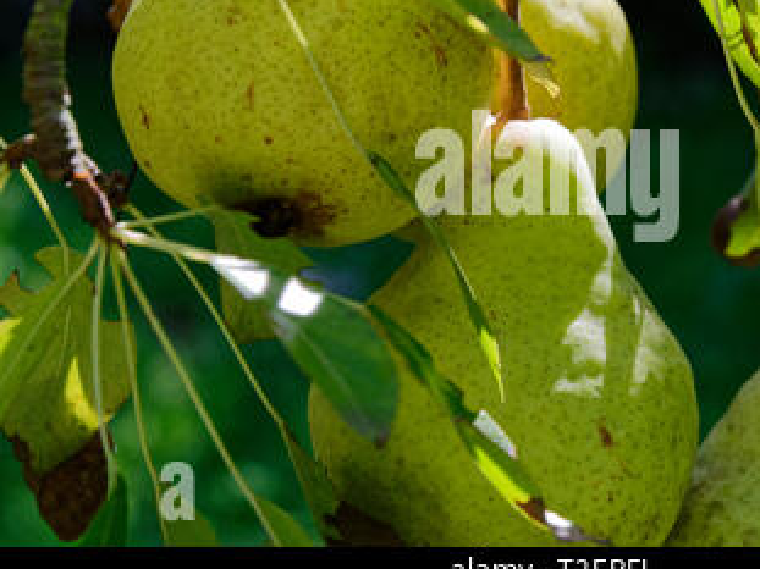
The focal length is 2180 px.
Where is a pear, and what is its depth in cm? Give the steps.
Pixel: (551, 374)
Opposite edges: (487, 545), (575, 140)
Size in pixels = √((575 − 487)² + (545 − 140)²) = 414 px
Real size ≈ 8.3 cm
Distance from the camera = focal length × real size / size in pixels = 2180 × 8.3 / 414 = 43.7 cm
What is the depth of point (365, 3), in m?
0.41
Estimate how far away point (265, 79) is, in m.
0.40
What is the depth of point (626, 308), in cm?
45.3
